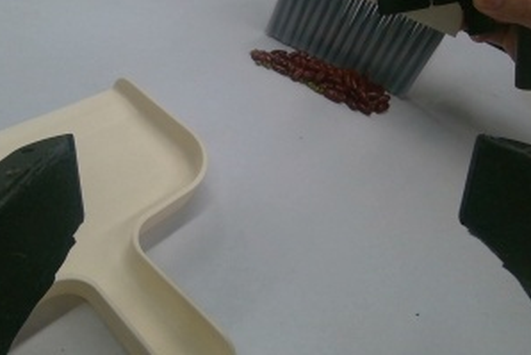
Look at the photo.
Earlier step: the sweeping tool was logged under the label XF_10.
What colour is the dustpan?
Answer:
Cream or pale yellow.
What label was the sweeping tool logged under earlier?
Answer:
XF_10
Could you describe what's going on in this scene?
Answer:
A brush with grey bristles is next to a pile of dark red beans on a pale surface, with part of a hand visible in the top right corner. A cream dustpan lies on the left, and two dark gripper fingers show at the sides of the view.
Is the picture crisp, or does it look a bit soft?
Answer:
It looks a bit soft and grainy, with muted colours.
Give me the direct distance from the dustpan at pixel x=120, y=195 to the beans at pixel x=325, y=81. Write numbers in words.
Answer:
Twenty-one centimetres.
